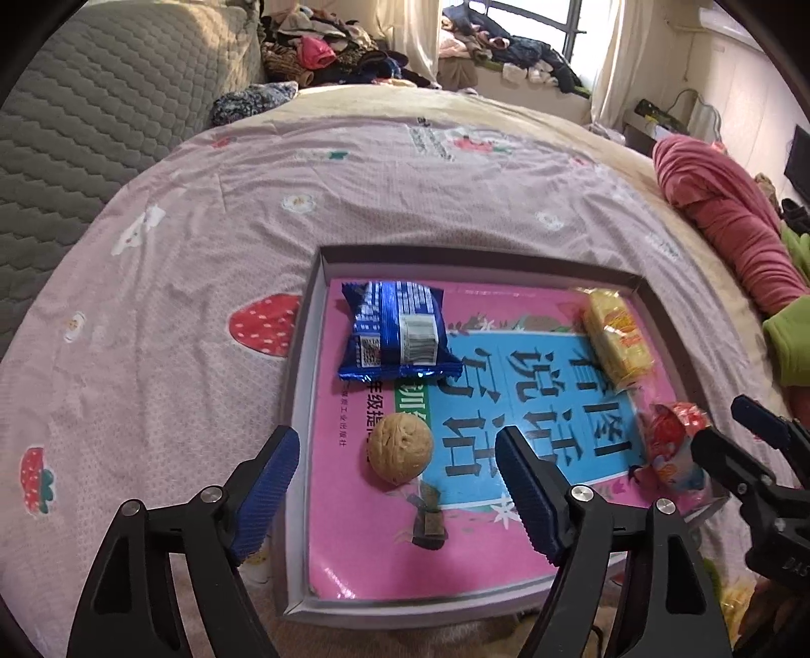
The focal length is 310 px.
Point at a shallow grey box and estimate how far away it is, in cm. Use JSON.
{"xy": [456, 256], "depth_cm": 23.0}
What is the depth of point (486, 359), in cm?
20.3
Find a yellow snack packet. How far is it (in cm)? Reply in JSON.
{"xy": [615, 334], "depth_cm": 19.3}
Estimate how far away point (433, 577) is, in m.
0.125
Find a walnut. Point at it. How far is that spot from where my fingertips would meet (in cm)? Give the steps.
Where the fingertips would meet: pixel (399, 428), depth ≈ 13.1 cm
Walnut: pixel (400, 451), depth ≈ 14.1 cm
Ahead = object depth - fingertip depth = 14.1 - 13.1 = 1.0 cm
Right of the fingertips ≈ 0.0 cm
Down from the fingertips ≈ 1.4 cm
Distance = sqrt(ahead^2 + right^2 + down^2) = sqrt(1.0^2 + 0.0^2 + 1.4^2) = 1.7 cm
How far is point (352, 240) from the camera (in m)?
0.256
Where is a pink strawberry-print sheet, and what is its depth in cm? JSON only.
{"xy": [177, 304], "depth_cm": 20.7}
